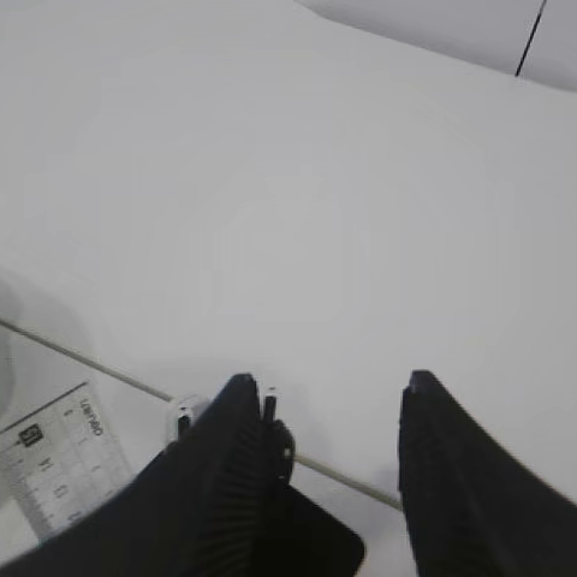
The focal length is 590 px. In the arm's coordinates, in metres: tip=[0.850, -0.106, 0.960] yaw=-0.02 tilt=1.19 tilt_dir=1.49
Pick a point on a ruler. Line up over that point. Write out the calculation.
Ruler: pixel (61, 470)
Going straight down, the gripper lands at: (274, 554)
Gap right in the image: about -0.064 m
Gap up in the image: about 0.010 m
Image right, in the arm's axes = (cos(yaw), sin(yaw)) = (cos(-0.02), sin(-0.02)) = (1.000, -0.020)
Image up, in the arm's axes = (-sin(yaw), cos(yaw)) = (0.020, 1.000)
Move = gap right * image right + gap up * image up = -0.064 * (1.000, -0.020) + 0.010 * (0.020, 1.000) = (-0.064, 0.011) m
New position = tip + move = (0.850, -0.106) + (-0.064, 0.011) = (0.786, -0.095) m
Length of the move = sqrt((-0.064)^2 + 0.011^2) = 0.065 m
Lined up before the move (within 0.02 m)? 0.065 >= 0.02, so no
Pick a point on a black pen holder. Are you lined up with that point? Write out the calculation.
Black pen holder: pixel (309, 542)
Going straight down, the gripper lands at: (274, 554)
Gap right in the image: about 0.011 m
Gap up in the image: about 0.002 m
Image right, in the arm's axes = (cos(yaw), sin(yaw)) = (cos(-0.02), sin(-0.02)) = (1.000, -0.020)
Image up, in the arm's axes = (-sin(yaw), cos(yaw)) = (0.020, 1.000)
Move = gap right * image right + gap up * image up = 0.011 * (1.000, -0.020) + 0.002 * (0.020, 1.000) = (0.011, 0.002) m
New position = tip + move = (0.850, -0.106) + (0.011, 0.002) = (0.861, -0.104) m
Length of the move = sqrt(0.011^2 + 0.002^2) = 0.011 m
Lined up (within 0.02 m)? 0.011 < 0.02, so yes
